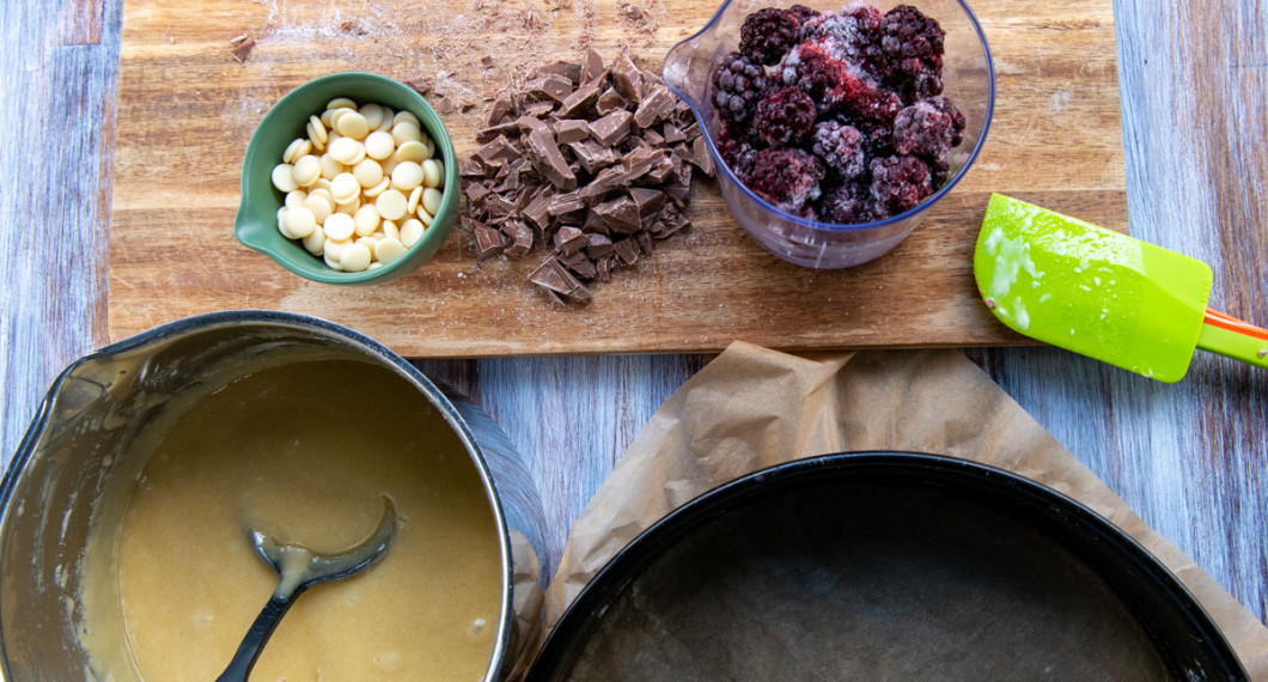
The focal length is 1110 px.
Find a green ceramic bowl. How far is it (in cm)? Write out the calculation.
Location: (292, 128)
Opposite edges: (233, 225), (442, 123)
Size in pixels = sqrt((442 - 233)^2 + (225 - 123)^2) = 233 px
True size: about 9.2 cm
Depth = focal length * true size / size in pixels = 1110 * 9.2 / 233 = 43.8 cm
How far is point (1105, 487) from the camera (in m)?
0.46
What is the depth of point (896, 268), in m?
0.45
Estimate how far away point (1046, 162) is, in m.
0.45
